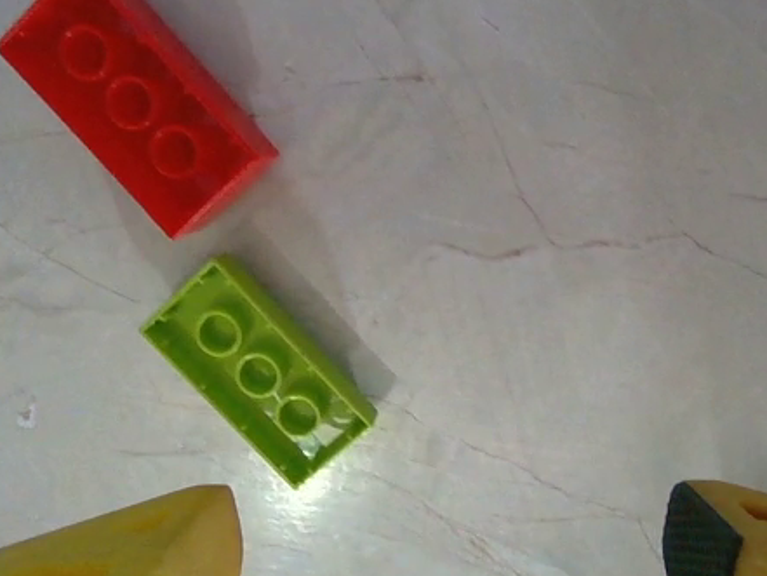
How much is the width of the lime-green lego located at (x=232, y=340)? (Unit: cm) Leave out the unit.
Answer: 3
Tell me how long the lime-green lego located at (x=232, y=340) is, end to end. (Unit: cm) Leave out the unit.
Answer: 6
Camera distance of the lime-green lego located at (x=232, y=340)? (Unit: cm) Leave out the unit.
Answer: 19
